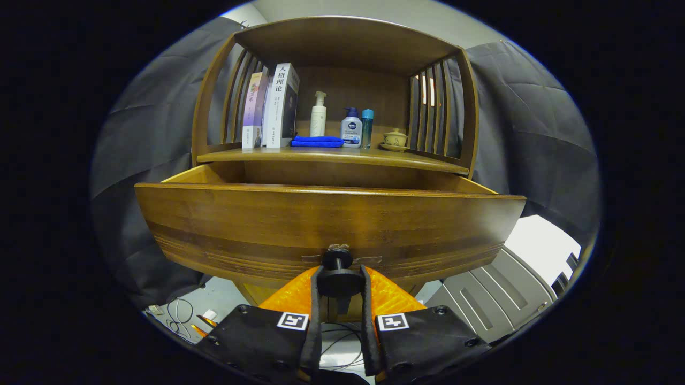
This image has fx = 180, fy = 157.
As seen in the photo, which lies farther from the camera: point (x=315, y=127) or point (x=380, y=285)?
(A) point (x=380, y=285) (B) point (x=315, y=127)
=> (B)
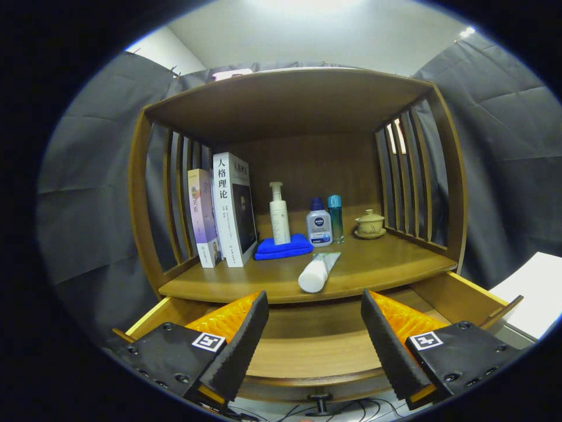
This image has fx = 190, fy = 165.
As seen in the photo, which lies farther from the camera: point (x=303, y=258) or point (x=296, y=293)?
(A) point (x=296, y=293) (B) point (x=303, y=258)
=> (B)
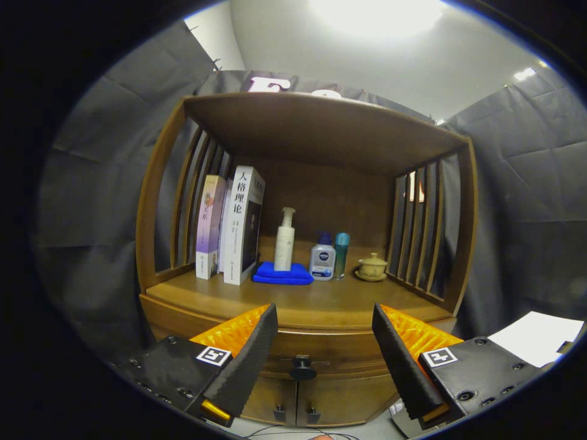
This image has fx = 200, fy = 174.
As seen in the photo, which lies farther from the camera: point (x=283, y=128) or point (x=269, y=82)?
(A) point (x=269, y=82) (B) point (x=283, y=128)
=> (A)
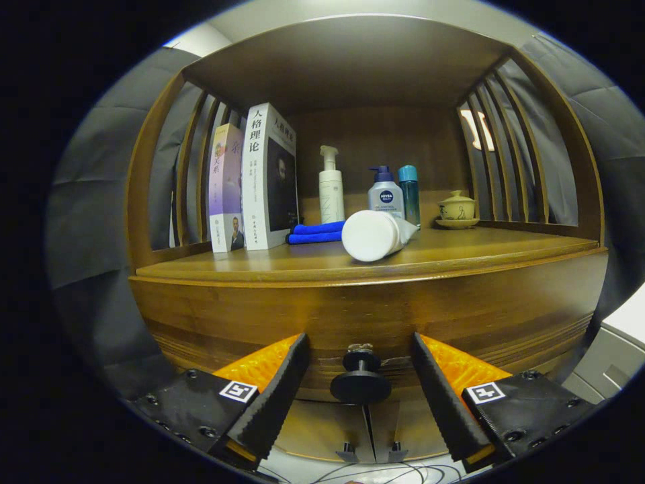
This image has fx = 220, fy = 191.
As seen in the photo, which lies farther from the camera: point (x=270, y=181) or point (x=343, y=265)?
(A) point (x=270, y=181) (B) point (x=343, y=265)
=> (A)
